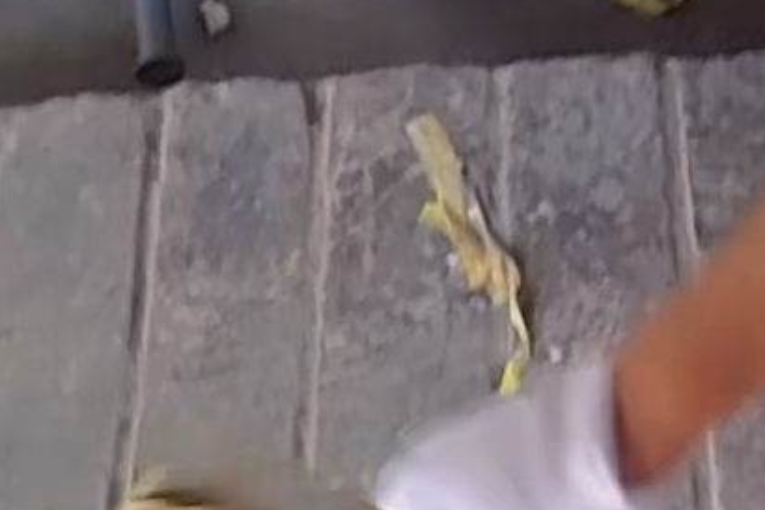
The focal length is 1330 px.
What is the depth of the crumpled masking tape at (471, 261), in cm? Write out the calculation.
Edges: (412, 118), (526, 368)
True size ≈ 18.0 cm
Size in pixels = sqrt((526 - 412)^2 + (368 - 118)^2) = 275 px
Distance from the camera = focal length * true size / size in pixels = 1330 * 18.0 / 275 = 87.1 cm
